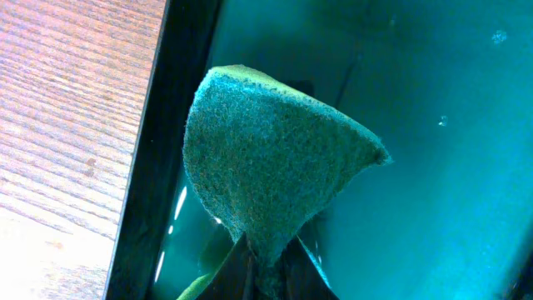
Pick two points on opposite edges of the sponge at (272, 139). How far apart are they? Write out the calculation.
Real size ≈ 5.0 cm
Edges: (202, 202), (317, 101)
Size in pixels = √((317 - 202)² + (202 - 101)²) = 153 px
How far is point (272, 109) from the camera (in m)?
0.080
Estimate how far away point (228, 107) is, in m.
0.083
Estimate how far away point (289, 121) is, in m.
0.079
